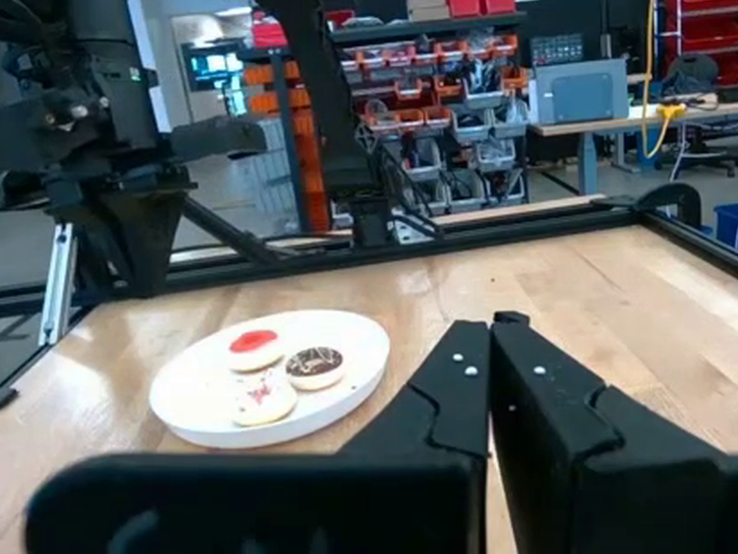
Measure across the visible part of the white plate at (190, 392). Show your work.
Real size ≈ 18.2 cm
Edges: (153, 407), (388, 353)
Apparent size = sqrt((388 - 153)^2 + (407 - 353)^2) = 241 px
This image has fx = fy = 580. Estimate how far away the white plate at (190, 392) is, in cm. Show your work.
Distance from the camera = focal length * real size / apparent size = 580 * 18.2 / 241 = 43.8 cm
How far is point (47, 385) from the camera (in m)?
0.529
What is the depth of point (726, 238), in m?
2.413
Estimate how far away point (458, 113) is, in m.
2.114
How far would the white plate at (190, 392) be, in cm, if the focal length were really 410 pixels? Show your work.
Distance from the camera = focal length * real size / apparent size = 410 * 18.2 / 241 = 31.0 cm
